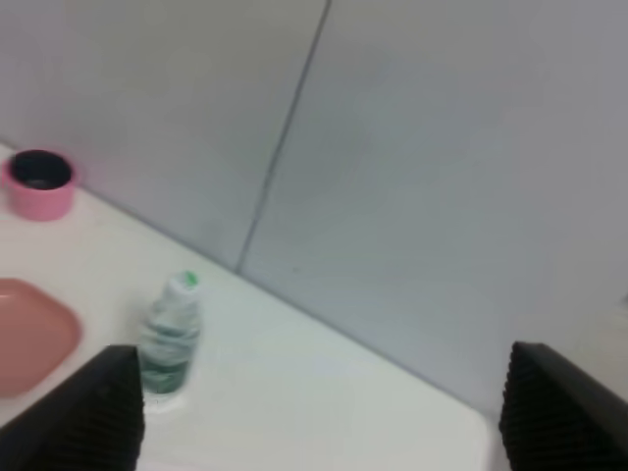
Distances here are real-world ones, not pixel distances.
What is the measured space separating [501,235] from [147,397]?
42.1cm

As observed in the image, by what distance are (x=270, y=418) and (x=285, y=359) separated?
9.0 centimetres

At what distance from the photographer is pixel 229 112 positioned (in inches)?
27.76

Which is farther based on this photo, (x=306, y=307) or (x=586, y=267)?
(x=306, y=307)

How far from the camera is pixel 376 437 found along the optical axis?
2.391ft

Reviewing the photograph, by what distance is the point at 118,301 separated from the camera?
0.750 meters

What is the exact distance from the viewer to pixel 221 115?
710 mm

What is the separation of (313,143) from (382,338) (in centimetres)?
29.0

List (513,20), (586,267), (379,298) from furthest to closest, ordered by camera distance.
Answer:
(379,298) → (586,267) → (513,20)

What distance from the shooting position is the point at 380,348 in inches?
32.44

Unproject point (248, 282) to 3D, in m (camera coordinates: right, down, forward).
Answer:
(-0.096, 0.065, 0.850)

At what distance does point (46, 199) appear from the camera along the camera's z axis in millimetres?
783

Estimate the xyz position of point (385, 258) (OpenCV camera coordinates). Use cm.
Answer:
(8.5, 2.8, 73.6)

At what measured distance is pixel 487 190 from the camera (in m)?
0.636

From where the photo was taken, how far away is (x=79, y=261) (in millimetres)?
776

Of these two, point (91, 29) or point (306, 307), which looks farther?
point (306, 307)

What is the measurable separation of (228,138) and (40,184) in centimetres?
29.3

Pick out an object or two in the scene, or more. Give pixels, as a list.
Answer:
- water bottle (168, 337)
